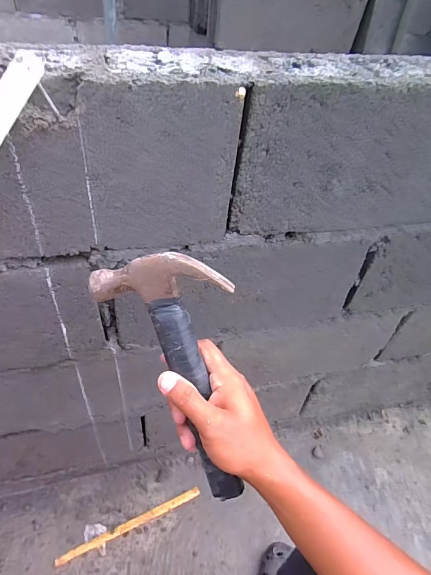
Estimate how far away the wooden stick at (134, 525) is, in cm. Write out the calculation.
Endpoints: (54, 565), (199, 490)
Real size: about 36.8 cm
Apparent size = sqrt((199 - 54)^2 + (565 - 490)^2) = 163 px
Focal length: about 360 px
Depth = focal length * real size / apparent size = 360 * 36.8 / 163 = 81.3 cm
